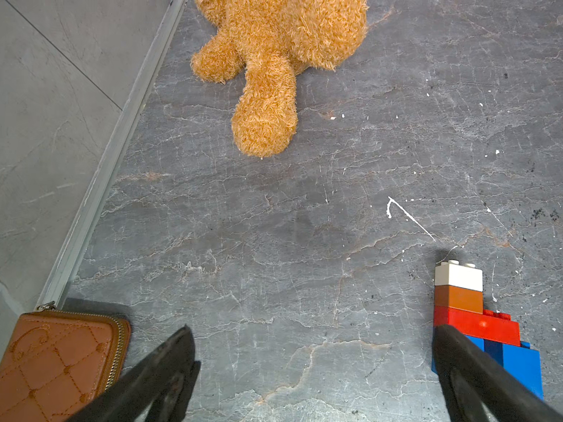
Before grasping the brown wallet, what lateral and vertical alignment move is needed?
(A) 9 inches to the left, 5 inches up
(B) 9 inches to the left, 5 inches down
(C) 9 inches to the right, 5 inches up
(D) 9 inches to the right, 5 inches down
B
Before grasping the teddy bear, what lateral and vertical alignment move is needed?
(A) 2 inches to the left, 5 inches up
(B) 2 inches to the right, 5 inches down
(C) 2 inches to the right, 5 inches up
(D) 2 inches to the left, 5 inches down
A
Tell me how much farther the gripper must advance to line up with the teddy bear.
(A) 38 inches
(B) 11 inches
(C) 20 inches
(D) 6 inches
B
After a 2 inches push forward along its pointing axis, is the end effector still shy of the brown wallet?
(A) No
(B) Yes
B
